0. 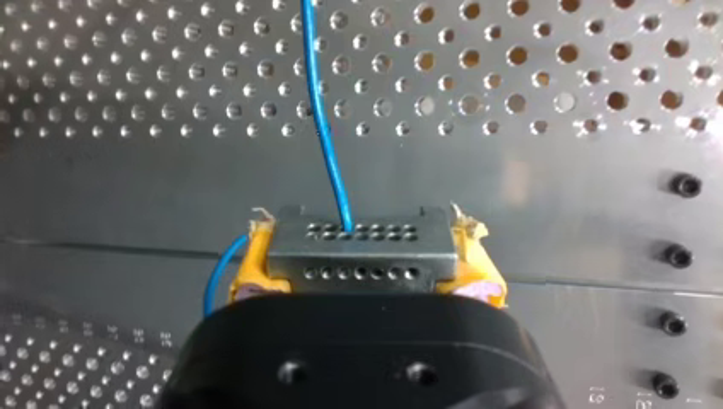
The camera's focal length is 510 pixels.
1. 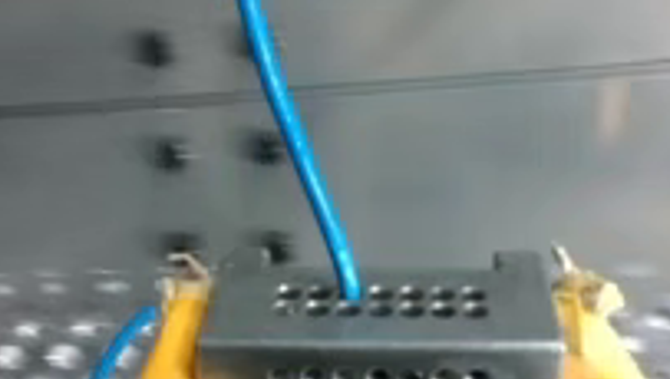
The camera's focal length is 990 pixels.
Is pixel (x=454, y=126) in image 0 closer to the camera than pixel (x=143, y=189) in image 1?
Yes
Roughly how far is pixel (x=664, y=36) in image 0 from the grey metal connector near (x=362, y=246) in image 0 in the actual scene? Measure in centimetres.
17.6 centimeters
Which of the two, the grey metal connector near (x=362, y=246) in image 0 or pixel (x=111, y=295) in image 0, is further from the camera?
Pixel (x=111, y=295) in image 0
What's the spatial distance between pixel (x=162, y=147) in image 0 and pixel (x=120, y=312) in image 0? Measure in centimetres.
11.4 centimeters
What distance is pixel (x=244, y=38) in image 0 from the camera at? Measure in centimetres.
26.7 centimeters
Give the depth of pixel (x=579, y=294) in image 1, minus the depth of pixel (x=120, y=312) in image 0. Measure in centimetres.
-19.9 centimeters
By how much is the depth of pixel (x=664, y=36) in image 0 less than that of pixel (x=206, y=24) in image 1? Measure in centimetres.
9.4 centimeters
